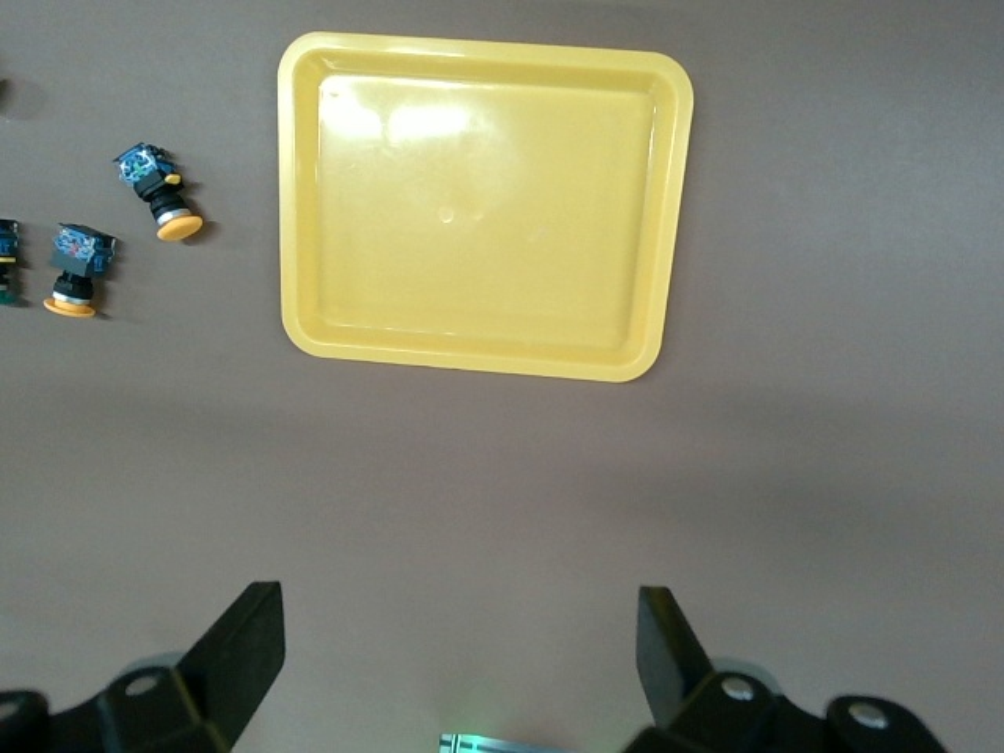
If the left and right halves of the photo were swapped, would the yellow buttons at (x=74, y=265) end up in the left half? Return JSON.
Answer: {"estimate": "no"}
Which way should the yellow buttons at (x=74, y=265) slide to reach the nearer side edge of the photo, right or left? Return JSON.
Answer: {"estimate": "left"}
